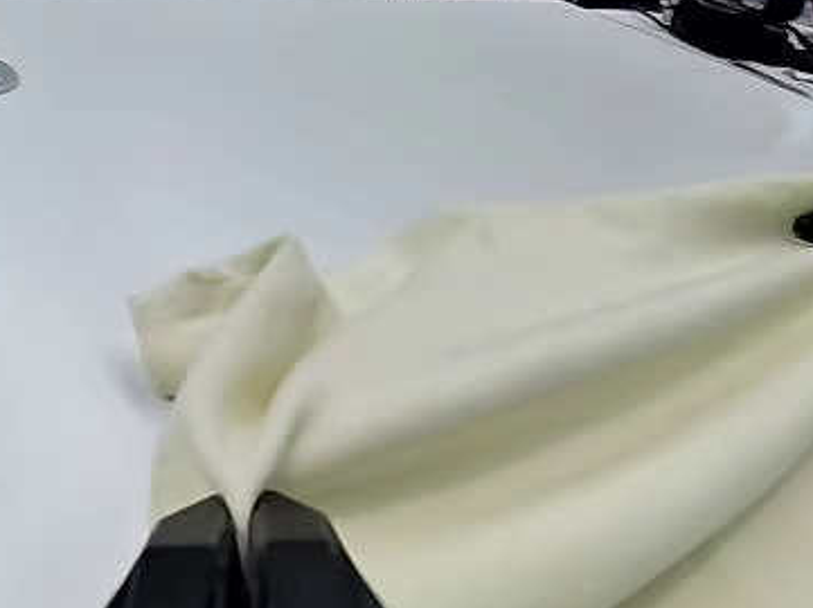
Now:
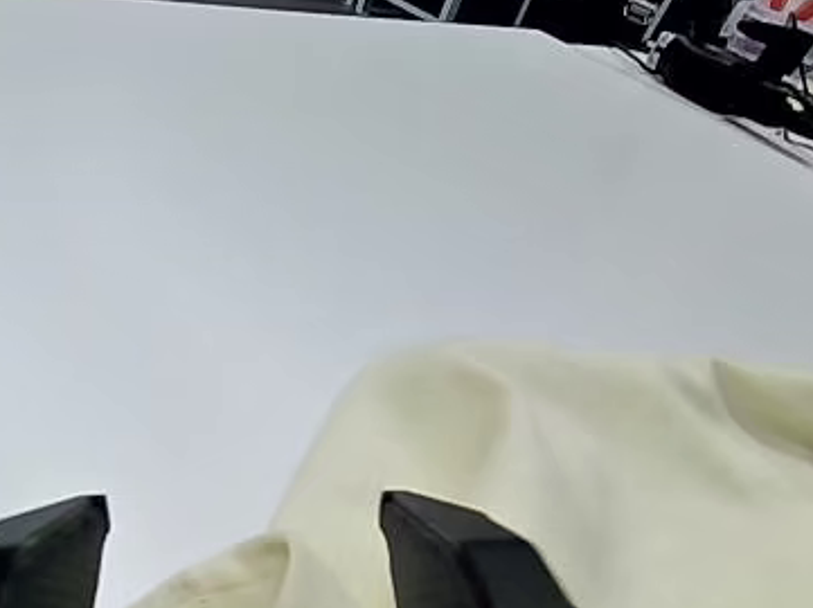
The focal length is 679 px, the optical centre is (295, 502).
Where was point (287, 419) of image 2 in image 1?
[329, 233]
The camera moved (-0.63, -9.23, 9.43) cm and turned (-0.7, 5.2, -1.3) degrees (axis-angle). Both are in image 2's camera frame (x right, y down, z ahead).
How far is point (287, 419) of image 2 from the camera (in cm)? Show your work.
In image 1: (329, 233)
Lens distortion: small
With the camera's turn undone = (329, 233) rotated by (0.7, -5.2, 1.3) degrees = (274, 224)
Disparity in y = 224 - 419 = -195 px
Pixels from centre = 224 - 502 = -278 px
Depth = (focal length · move down - pixels from centre · move ahead) / disparity = (679 · (-9.23) - (-278) · 9.43) / (-195) = (-6267.17 - (-2621.54)) / (-195) = -3645.63 / (-195) = 18.7 cm
